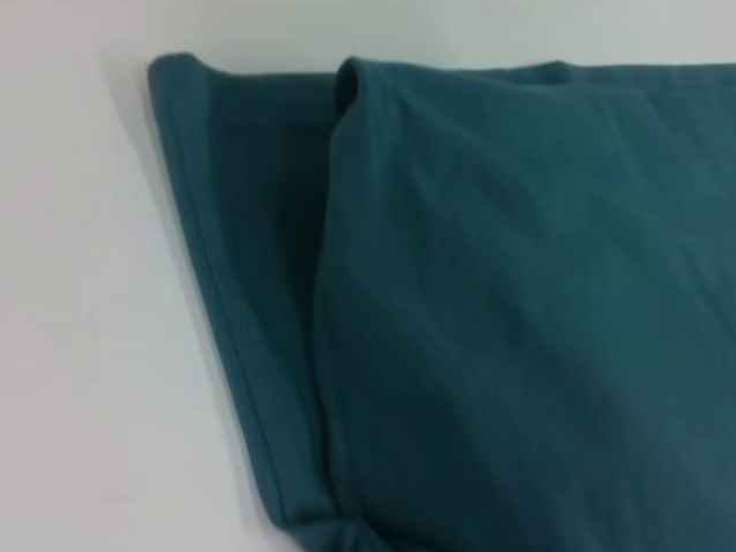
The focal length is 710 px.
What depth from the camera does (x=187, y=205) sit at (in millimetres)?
221

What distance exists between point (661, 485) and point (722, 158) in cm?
21.3

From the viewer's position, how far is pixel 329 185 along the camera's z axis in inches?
9.57

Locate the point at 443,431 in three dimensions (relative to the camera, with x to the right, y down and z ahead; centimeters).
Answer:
(2.1, 4.3, 19.7)

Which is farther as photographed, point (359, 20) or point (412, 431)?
point (359, 20)

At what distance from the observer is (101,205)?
0.212 metres

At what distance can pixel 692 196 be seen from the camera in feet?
1.080

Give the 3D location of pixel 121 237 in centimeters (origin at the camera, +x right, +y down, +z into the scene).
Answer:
(-7.3, -1.1, 21.1)

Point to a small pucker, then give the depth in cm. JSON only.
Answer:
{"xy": [336, 536], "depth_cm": 19.5}

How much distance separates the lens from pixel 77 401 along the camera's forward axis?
0.614 feet

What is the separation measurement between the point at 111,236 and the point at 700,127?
294mm

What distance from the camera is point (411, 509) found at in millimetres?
198

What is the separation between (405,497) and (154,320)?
88 millimetres

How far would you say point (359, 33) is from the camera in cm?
28.8

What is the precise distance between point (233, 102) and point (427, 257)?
0.281 ft

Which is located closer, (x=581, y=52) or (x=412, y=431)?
(x=412, y=431)

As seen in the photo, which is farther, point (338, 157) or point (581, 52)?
point (581, 52)

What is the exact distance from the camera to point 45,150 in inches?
8.34
